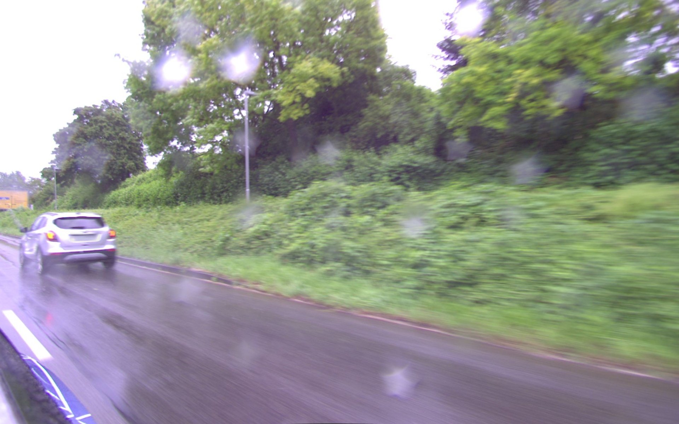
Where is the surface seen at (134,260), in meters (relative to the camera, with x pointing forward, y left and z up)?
(8.97, 5.09, -1.24)

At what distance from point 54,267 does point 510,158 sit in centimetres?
1458

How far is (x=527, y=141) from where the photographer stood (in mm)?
13353

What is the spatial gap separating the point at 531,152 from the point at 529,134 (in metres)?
0.65

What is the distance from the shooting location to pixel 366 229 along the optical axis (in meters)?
8.16

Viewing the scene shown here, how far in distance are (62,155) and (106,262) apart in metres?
38.8

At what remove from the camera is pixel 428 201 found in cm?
845

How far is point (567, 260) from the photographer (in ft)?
16.0

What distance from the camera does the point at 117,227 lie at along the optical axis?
879cm

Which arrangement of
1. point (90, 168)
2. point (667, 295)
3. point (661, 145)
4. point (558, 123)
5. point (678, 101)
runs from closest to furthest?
1. point (667, 295)
2. point (661, 145)
3. point (678, 101)
4. point (558, 123)
5. point (90, 168)

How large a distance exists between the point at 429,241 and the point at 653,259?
2959 mm

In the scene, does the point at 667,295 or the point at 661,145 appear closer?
the point at 667,295

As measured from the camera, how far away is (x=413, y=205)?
8.59 meters

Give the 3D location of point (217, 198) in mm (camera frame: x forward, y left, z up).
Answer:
(22803, 7562, 756)

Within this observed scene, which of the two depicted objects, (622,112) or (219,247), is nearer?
(219,247)

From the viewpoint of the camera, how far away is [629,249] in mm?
4681

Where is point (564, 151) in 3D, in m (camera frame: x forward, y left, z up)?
(12.21, -7.98, 2.00)

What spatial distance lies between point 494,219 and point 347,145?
42.3ft

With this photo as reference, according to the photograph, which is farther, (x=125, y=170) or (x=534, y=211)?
(x=125, y=170)

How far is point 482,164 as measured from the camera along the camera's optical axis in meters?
14.2

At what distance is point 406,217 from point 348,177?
7.48 m

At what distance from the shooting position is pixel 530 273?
509 centimetres

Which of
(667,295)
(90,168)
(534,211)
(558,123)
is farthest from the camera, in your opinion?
(90,168)
